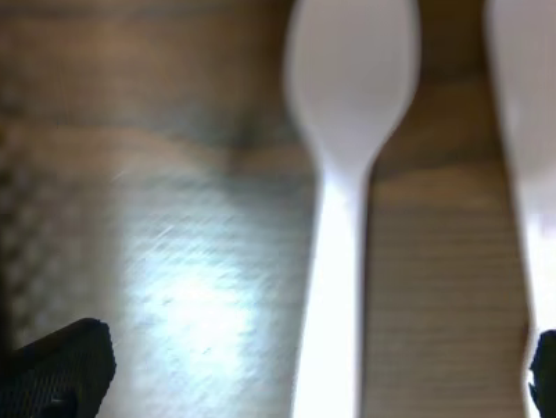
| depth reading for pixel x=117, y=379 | 6 in |
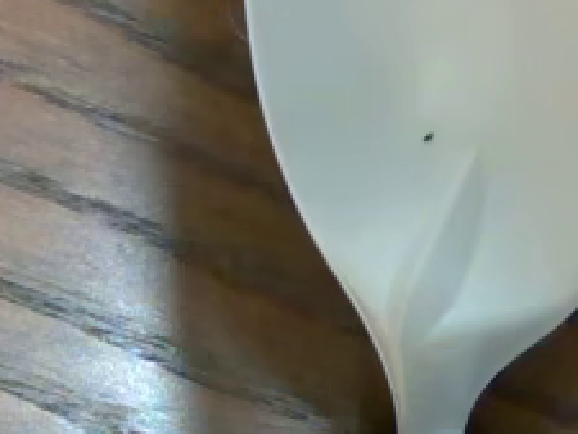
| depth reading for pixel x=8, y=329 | 4 in |
